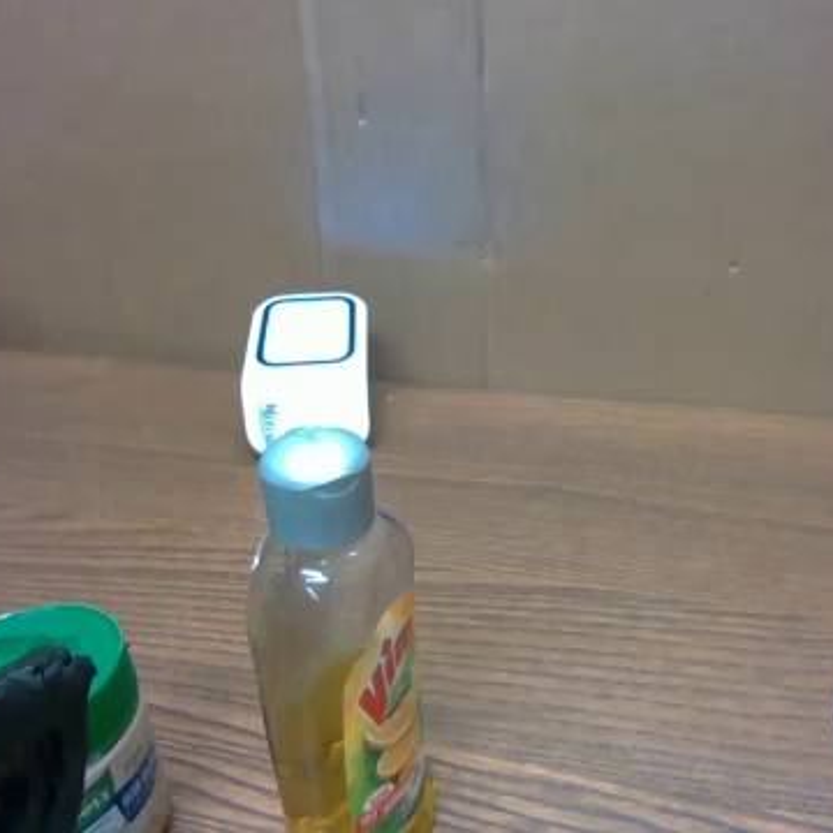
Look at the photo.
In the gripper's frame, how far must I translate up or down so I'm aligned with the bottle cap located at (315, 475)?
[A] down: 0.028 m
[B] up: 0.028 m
[A]
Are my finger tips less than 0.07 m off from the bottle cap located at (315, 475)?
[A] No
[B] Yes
[A]
